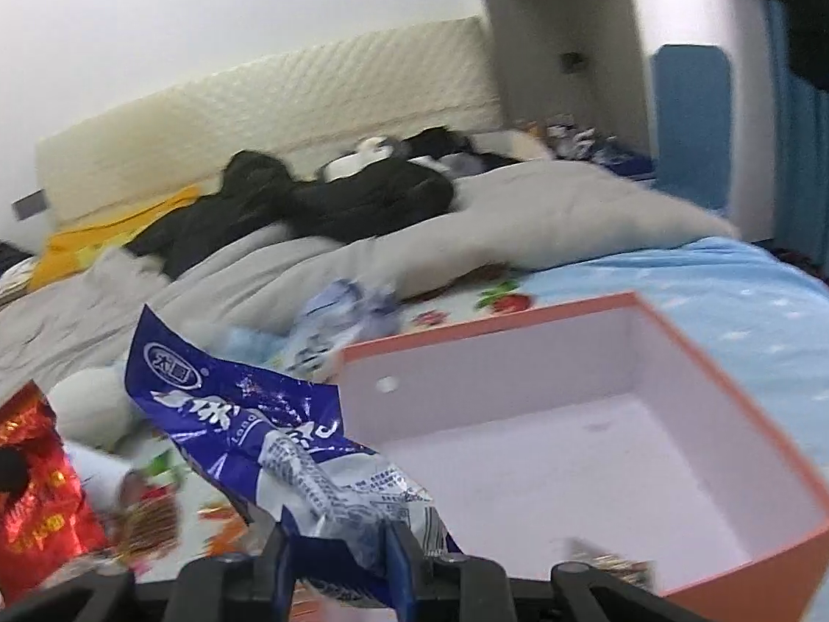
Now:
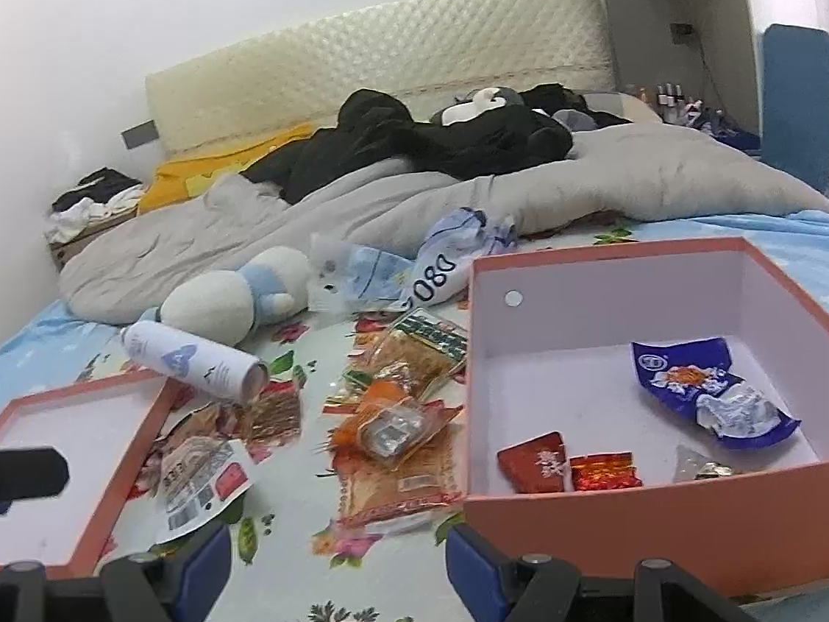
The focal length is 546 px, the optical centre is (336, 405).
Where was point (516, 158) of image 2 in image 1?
[399, 215]
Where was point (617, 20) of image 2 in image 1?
[505, 55]
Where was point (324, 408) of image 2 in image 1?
[201, 514]
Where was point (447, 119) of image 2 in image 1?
[330, 175]
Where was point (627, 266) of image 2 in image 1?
[508, 339]
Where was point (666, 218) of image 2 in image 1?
[556, 265]
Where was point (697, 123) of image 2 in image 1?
[589, 152]
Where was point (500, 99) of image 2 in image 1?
[385, 149]
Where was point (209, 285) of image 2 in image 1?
[82, 385]
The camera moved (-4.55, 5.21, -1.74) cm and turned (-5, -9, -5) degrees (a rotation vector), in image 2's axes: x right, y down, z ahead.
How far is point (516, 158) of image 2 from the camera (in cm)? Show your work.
Match in image 1: (399, 215)
Lens distortion: too large to triangulate
Estimated depth ≈ 88.0 cm
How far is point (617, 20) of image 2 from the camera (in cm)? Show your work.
Match in image 1: (505, 55)
Lens distortion: too large to triangulate
Estimated depth ≈ 150.1 cm
